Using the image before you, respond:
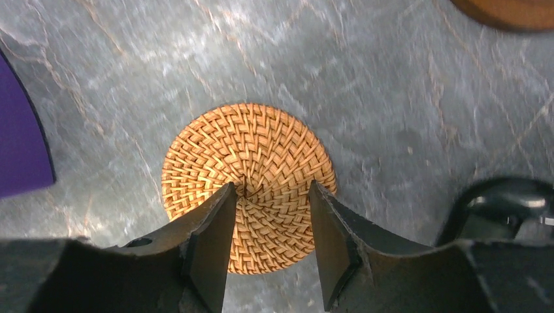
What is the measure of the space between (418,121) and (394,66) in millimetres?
31

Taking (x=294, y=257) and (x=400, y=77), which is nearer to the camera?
(x=400, y=77)

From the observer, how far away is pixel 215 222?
0.097 m

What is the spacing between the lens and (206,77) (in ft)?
0.491

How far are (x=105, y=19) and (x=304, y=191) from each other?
0.456 ft

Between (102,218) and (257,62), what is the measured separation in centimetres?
13.2

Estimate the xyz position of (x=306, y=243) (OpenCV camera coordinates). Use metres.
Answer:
(0.018, 0.050, 0.163)

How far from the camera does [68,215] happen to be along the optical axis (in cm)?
17.2

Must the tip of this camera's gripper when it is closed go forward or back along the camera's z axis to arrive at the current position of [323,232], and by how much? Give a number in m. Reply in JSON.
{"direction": "back", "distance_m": 0.049}

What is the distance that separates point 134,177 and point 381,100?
5.68 inches

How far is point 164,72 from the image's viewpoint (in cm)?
15.0

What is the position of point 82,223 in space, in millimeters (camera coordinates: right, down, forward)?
(-119, 41, 172)

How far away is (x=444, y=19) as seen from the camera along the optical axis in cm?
13.7

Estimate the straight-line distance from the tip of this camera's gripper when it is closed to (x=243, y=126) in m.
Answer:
0.037

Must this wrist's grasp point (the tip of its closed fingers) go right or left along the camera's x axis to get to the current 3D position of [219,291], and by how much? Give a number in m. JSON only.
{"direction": "left", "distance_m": 0.018}

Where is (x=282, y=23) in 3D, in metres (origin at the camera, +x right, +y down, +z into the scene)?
(0.003, -0.068, 0.142)

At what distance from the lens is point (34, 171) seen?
0.507 feet

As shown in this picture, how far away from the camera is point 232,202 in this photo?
131 millimetres

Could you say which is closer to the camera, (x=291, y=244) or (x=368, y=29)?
(x=368, y=29)

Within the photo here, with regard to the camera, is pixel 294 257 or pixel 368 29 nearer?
pixel 368 29

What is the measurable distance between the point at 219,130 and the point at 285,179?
0.044 metres

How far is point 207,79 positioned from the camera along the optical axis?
150 millimetres

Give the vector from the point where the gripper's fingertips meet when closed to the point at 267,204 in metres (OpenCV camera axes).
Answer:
(-0.003, 0.009, 0.007)

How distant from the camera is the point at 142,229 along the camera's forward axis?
0.171 metres
